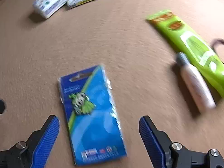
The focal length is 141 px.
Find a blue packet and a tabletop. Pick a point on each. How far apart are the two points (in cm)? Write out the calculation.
Blue packet: at (94, 114), depth ≈ 15.3 cm
Tabletop: at (121, 30), depth ≈ 19.6 cm
Difference across the image ≈ 11.8 cm
Depth difference = 19.6 - 15.3 = 4.3 cm
Distance = sqrt(difference across the image^2 + depth difference^2) = sqrt(11.8^2 + 4.3^2) = 12.6 cm
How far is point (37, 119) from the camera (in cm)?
17.3
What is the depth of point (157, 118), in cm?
14.4
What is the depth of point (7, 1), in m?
0.340
